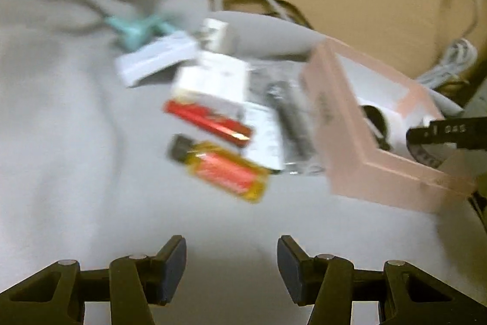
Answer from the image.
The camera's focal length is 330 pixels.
Input: Is the white charger block at 216,82 small enough across to fit a 4cm opening?
Output: Nope.
Input: How far does the red lighter lie from the point of view of this shot (centimeters)?
Output: 28.5cm.
Input: What depth would a depth sensor at the camera report for the white charger block at 216,82 (centimeters)?
Output: 30.4cm.
Input: What depth would a depth sensor at the camera report for the pink box (centimeters)?
Output: 33.1cm.
